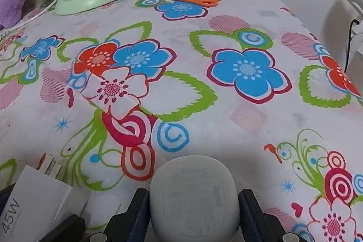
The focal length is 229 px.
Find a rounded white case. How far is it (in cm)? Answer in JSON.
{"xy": [195, 205], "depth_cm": 10.4}
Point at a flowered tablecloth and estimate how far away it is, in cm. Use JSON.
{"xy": [233, 113], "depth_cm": 17.9}
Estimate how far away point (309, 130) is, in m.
0.169
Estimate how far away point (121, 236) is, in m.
0.079
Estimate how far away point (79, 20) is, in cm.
30.5
